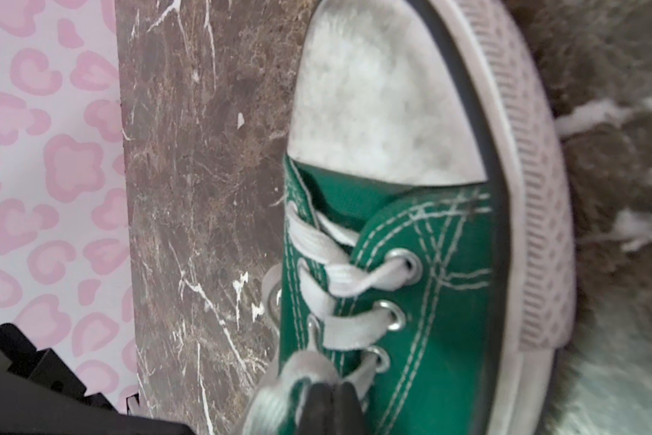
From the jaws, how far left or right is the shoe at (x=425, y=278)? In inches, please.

right: 1.0

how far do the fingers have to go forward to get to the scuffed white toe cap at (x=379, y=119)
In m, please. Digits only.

0.034

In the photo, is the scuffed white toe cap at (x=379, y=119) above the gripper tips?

yes

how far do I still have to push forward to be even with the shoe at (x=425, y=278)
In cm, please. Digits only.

1.9

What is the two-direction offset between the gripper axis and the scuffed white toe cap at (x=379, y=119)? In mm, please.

right: 13, up: 52

